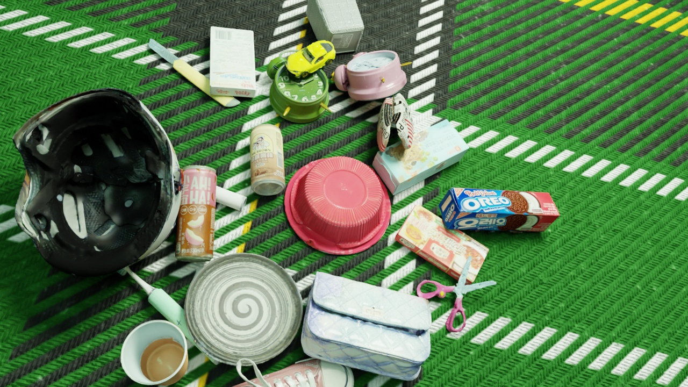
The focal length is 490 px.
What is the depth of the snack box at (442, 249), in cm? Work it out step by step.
Edge pixels: (405, 220), (480, 269)
Physical size ≈ 15.8 cm
Size in pixels = sqrt((480 - 405)^2 + (269 - 220)^2) = 90 px
Distance = focal length * physical size / size in pixels = 490 * 15.8 / 90 = 86.0 cm
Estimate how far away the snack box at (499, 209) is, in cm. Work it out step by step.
Edge pixels: (438, 207), (559, 212)
Physical size ≈ 21.8 cm
Size in pixels = sqrt((559 - 438)^2 + (212 - 207)^2) = 121 px
Distance = focal length * physical size / size in pixels = 490 * 21.8 / 121 = 88.3 cm
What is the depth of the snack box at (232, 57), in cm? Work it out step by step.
Edge pixels: (232, 28), (232, 96)
Physical size ≈ 13.2 cm
Size in pixels = 96 - 28 = 68 px
Distance = focal length * physical size / size in pixels = 490 * 13.2 / 68 = 95.1 cm
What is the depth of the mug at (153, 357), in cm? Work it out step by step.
Edge pixels: (120, 353), (188, 353)
Physical size ≈ 9.1 cm
Size in pixels = 188 - 120 = 68 px
Distance = focal length * physical size / size in pixels = 490 * 9.1 / 68 = 65.6 cm
